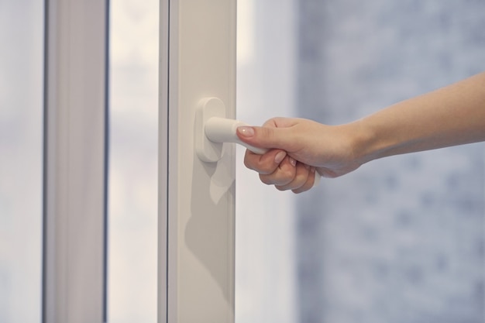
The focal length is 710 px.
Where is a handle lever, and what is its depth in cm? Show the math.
Position in the image: (219, 132)
Endpoints: (196, 116), (314, 186)
Apparent span = √((314 − 196)² + (186 − 116)²) = 137 px
Real span ≈ 13.5 cm
Distance = focal length × real span / apparent span = 710 × 13.5 / 137 = 70.0 cm
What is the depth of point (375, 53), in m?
0.824
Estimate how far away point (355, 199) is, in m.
0.826
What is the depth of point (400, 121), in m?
0.743
